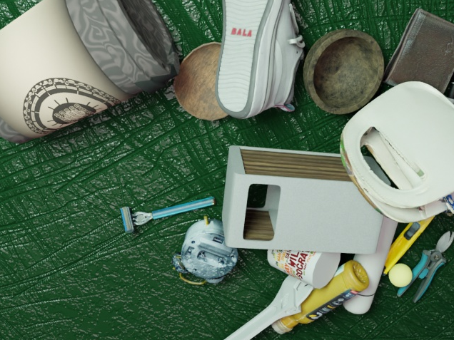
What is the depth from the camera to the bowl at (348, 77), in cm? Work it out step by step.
Opposite edges: (343, 28), (343, 114)
Real size across the view ≈ 12.3 cm
Size in pixels = 114 − 28 = 86 px
Focal length ≈ 660 px
Distance from the camera = focal length × real size ÷ size in pixels = 660 × 12.3 ÷ 86 = 94.4 cm
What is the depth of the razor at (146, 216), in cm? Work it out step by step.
Opposite edges: (120, 214), (215, 203)
Real size across the view ≈ 14.7 cm
Size in pixels = √((215 − 120)² + (214 − 203)²) = 96 px
Distance from the camera = focal length × real size ÷ size in pixels = 660 × 14.7 ÷ 96 = 101.1 cm
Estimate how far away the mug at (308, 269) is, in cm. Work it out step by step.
Opposite edges: (267, 258), (339, 262)
Real size across the view ≈ 11.6 cm
Size in pixels = √((339 − 267)² + (262 − 258)²) = 72 px
Distance from the camera = focal length × real size ÷ size in pixels = 660 × 11.6 ÷ 72 = 106.3 cm
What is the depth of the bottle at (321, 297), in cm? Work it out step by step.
Opposite edges: (279, 333), (362, 266)
Real size across the view ≈ 17.8 cm
Size in pixels = √((362 − 279)² + (333 − 266)²) = 107 px
Distance from the camera = focal length × real size ÷ size in pixels = 660 × 17.8 ÷ 107 = 109.8 cm
